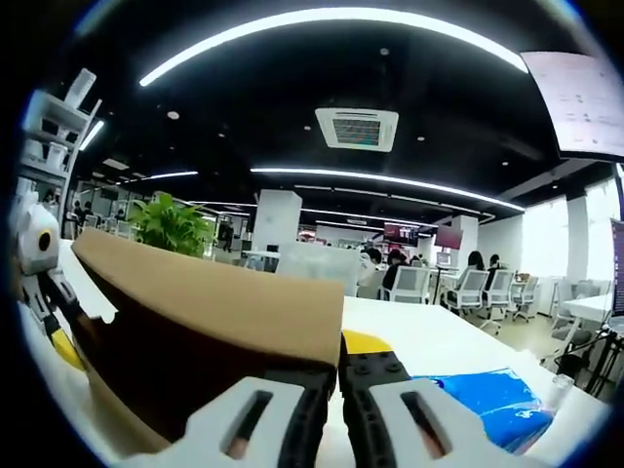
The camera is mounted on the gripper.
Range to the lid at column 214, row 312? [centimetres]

~7.7 cm

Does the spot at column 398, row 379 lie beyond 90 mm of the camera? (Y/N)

N

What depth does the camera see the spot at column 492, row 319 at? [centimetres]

~244.7 cm

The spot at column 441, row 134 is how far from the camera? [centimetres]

~216.2 cm

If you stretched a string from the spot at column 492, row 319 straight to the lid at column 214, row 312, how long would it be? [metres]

~3.931 m

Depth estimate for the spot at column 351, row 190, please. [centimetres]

~427.9 cm

